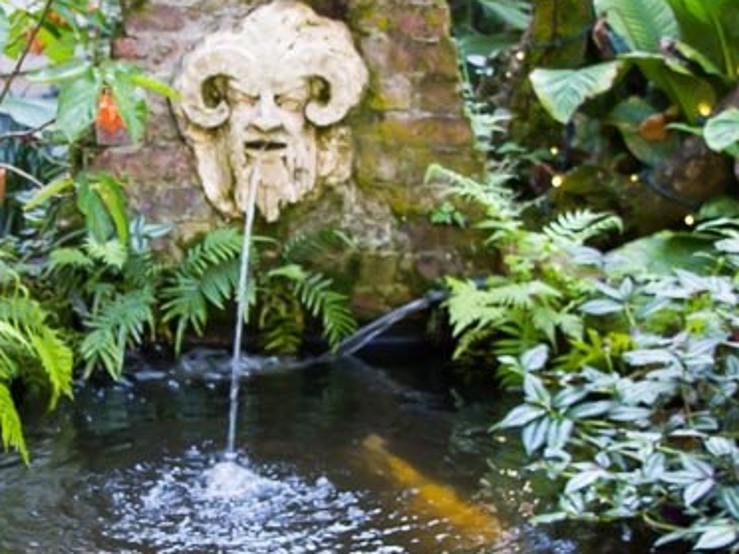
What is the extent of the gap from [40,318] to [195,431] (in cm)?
54

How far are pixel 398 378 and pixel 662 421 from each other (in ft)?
4.70

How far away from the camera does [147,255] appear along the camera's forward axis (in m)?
4.64

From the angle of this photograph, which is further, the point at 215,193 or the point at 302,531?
the point at 215,193

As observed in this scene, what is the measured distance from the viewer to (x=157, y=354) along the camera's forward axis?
4.76 meters

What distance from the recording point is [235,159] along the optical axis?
476 centimetres

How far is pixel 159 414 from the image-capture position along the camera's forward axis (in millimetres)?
4288

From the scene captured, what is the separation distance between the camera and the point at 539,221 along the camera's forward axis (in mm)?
5399

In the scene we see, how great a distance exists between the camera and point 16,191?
5.30 meters

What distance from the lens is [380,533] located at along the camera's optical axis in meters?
3.47

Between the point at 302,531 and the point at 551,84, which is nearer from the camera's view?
the point at 302,531

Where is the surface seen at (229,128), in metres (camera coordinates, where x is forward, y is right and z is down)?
(4.76, -0.43, -0.46)

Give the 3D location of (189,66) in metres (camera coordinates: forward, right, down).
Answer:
(4.68, -0.54, -0.64)

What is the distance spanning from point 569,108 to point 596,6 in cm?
54

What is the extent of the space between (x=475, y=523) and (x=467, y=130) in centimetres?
173

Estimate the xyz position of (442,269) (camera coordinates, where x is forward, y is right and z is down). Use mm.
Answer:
(4968, 229, -24)

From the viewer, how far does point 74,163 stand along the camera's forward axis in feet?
16.0

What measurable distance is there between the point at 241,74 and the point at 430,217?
0.76 meters

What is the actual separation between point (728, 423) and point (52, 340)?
181cm

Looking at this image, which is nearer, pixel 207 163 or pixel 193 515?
pixel 193 515

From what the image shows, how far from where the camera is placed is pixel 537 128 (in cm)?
574
